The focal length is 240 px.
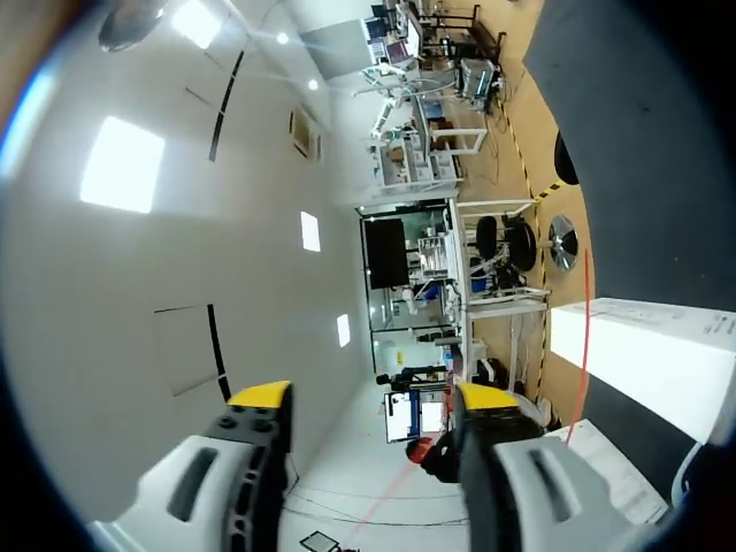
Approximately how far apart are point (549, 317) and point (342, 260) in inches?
163.72

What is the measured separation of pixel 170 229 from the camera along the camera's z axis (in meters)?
1.249

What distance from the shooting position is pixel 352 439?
3231 mm

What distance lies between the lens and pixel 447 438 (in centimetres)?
131.2

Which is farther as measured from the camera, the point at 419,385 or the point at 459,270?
the point at 419,385

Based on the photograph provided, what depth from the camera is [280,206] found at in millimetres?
2817

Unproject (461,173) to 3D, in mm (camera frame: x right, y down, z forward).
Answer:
(1563, -1927, 3812)

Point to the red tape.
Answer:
(588, 304)

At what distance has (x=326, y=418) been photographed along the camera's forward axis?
342.7 cm

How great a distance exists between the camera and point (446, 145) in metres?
3.794

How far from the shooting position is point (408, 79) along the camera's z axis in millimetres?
1876

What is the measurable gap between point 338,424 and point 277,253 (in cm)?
306.1

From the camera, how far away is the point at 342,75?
4268 millimetres

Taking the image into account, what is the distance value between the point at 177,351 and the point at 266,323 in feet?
3.870

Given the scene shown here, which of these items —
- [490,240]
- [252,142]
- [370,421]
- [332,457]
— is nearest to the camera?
[490,240]

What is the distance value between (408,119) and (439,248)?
12.701ft

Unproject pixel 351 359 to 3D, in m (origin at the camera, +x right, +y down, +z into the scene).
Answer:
(-0.492, 1.701, 5.092)

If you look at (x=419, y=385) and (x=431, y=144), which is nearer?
(x=419, y=385)
